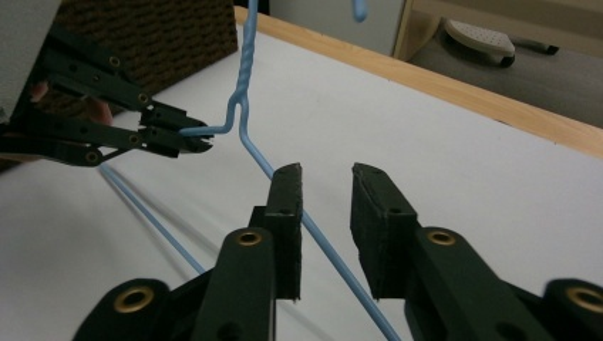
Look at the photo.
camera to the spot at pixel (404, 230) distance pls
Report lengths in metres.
About 0.069 m.
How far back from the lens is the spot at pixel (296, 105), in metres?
About 0.372 m.
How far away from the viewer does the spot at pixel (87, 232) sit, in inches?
About 10.0 in.
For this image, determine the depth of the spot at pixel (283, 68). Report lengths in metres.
About 0.429 m.
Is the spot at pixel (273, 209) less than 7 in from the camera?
Yes.
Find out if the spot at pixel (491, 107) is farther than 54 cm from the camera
No.
